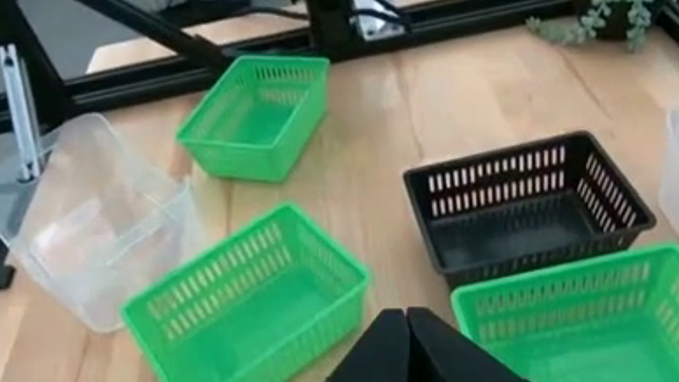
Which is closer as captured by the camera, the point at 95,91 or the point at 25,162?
the point at 25,162

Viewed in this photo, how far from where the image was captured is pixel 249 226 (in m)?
0.44

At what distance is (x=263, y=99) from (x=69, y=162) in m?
0.24

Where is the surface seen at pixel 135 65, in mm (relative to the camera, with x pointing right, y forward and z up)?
(-267, 756, 162)

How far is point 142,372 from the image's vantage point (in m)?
0.42

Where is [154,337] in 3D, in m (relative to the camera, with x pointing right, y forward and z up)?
(-0.133, 0.403, -0.106)

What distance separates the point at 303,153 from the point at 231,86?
0.378 ft

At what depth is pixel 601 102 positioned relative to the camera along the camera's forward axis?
0.56 metres

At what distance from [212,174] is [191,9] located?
230.5 cm

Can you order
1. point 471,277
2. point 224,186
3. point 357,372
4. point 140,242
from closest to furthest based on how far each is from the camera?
point 357,372 < point 471,277 < point 140,242 < point 224,186

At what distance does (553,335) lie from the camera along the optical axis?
380 mm

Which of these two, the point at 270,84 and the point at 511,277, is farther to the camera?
the point at 270,84

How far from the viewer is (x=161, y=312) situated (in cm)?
41.7

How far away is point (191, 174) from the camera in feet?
1.95

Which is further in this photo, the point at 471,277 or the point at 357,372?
the point at 471,277

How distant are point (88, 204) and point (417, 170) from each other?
0.35 meters

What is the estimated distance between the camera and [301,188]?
54.5cm

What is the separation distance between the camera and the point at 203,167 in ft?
1.87

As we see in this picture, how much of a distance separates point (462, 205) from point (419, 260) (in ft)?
0.20

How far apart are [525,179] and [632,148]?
0.12m

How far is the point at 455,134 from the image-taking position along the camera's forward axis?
1.845 ft

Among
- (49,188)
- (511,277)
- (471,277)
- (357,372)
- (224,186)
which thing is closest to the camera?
(357,372)

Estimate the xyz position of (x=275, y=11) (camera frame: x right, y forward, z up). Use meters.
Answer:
(-0.088, 0.804, 0.247)
